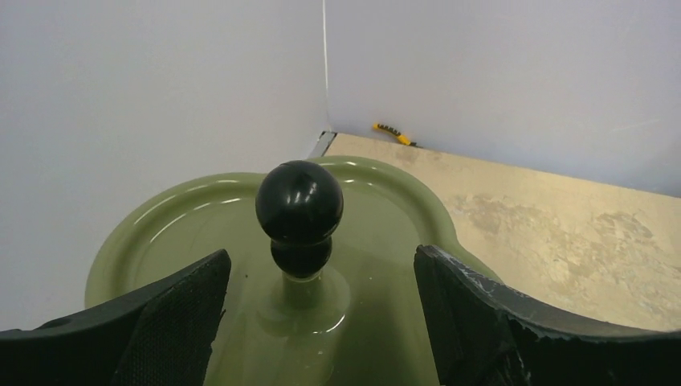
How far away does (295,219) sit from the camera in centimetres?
10.1

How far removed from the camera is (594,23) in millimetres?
488

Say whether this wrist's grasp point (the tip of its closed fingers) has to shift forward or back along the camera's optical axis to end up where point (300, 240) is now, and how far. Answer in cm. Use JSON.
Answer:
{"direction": "back", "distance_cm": 4.3}

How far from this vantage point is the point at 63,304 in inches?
10.35

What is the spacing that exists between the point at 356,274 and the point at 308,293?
31mm

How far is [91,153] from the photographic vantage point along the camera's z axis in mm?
260

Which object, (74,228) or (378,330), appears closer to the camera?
(378,330)

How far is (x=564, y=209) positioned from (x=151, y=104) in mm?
591

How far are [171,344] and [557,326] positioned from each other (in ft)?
0.310

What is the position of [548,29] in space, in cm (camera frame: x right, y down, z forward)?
(30.4, -25.0, 51.1)

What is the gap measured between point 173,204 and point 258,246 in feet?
0.174

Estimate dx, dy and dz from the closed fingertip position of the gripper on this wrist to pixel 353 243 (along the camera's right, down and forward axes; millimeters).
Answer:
(12, -1, 33)

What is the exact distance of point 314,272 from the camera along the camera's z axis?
126mm

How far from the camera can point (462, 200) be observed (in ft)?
1.855

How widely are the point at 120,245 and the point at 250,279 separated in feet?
0.209

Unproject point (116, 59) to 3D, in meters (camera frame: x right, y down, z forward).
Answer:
(-0.177, -0.106, 0.263)

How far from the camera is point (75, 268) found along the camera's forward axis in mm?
266

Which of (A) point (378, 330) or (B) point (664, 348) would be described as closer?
(B) point (664, 348)

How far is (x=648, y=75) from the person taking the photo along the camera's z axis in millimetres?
507

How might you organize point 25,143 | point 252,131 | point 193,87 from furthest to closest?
point 252,131 → point 193,87 → point 25,143

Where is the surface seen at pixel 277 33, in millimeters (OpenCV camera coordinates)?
(-95, -226, 478)

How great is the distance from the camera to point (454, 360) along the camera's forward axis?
0.337 ft

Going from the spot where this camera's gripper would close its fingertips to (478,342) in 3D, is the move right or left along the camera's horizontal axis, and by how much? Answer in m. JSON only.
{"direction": "right", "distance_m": 0.041}

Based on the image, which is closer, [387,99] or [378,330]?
[378,330]

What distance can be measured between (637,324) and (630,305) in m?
0.026

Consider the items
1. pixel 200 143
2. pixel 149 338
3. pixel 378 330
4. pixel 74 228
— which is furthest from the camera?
pixel 200 143

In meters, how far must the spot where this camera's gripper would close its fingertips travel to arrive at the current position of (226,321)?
0.054
